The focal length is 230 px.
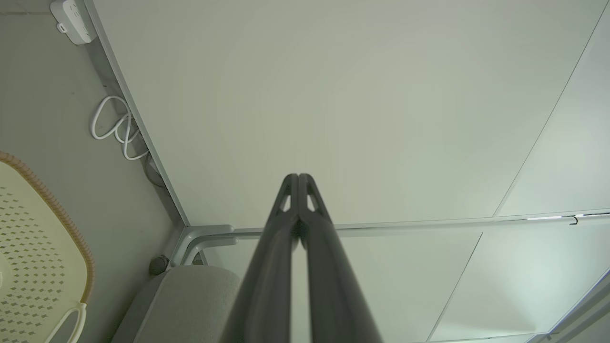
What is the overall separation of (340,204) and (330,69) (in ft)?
1.502

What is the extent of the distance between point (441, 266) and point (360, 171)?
67.6 cm

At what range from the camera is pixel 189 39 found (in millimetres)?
535

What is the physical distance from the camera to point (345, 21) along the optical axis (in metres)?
0.521

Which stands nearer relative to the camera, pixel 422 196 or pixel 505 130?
pixel 505 130

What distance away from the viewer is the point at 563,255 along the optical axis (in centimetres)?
98.0

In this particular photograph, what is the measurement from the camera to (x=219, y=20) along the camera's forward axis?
0.514 meters

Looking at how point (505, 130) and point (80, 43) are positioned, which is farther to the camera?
point (505, 130)

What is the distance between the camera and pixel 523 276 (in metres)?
1.068

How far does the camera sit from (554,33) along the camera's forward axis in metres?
0.526

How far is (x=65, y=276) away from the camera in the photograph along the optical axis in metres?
0.371

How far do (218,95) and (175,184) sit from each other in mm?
361

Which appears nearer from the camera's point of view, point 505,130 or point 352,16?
point 352,16

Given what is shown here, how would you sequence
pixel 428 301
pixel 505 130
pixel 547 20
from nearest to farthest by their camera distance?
pixel 547 20 → pixel 505 130 → pixel 428 301

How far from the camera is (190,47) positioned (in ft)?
1.784

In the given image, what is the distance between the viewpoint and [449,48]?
55.1 cm

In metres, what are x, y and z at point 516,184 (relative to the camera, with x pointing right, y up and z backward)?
(0.733, -0.071, -0.779)

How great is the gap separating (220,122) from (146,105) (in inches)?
7.76

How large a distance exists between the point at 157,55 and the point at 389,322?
1.663 metres

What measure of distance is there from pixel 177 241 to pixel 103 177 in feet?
1.406

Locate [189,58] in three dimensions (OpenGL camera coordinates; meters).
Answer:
(-0.273, 0.254, -0.557)

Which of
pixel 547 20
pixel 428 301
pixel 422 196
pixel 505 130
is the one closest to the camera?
pixel 547 20

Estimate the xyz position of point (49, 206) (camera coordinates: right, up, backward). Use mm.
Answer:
(-373, -64, -326)
